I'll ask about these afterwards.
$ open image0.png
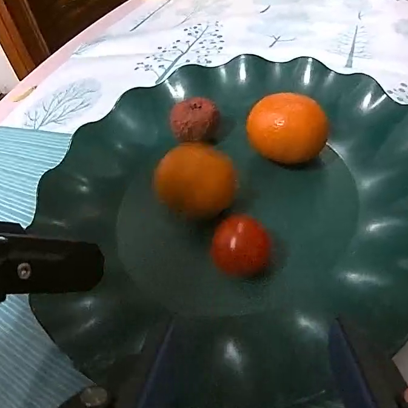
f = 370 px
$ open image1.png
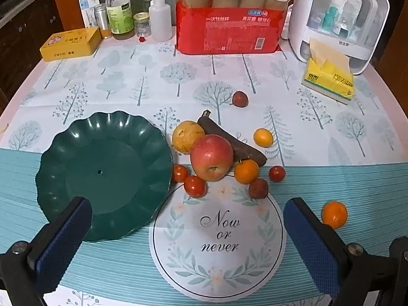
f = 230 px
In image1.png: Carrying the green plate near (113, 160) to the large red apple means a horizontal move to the right in the frame.
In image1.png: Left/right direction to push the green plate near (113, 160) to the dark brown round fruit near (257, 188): right.
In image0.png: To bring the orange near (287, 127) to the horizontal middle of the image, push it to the left.
